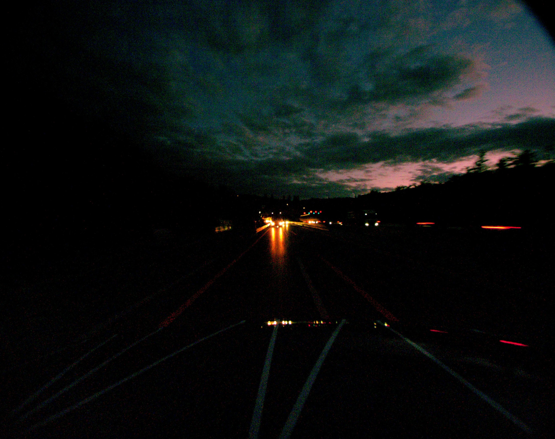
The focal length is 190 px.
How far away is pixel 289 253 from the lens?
9.83m

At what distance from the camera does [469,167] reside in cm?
4746

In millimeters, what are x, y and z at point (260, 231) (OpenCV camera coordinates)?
(-2659, 1436, 29377)

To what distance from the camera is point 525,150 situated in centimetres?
3692

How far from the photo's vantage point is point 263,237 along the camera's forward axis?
18862mm

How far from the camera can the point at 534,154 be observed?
3416cm

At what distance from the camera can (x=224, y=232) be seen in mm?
30516

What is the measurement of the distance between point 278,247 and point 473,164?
59.6 meters

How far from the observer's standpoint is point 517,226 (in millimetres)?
17523

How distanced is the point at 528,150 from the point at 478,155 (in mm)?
7854

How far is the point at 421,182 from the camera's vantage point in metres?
63.2

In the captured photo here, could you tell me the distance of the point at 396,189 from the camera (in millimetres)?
72098

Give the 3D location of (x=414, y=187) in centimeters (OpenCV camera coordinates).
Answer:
(4813, -1210, 6888)

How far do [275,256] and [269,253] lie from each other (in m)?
1.01

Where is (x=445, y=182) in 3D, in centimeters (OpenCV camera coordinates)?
(4898, -1161, 5721)
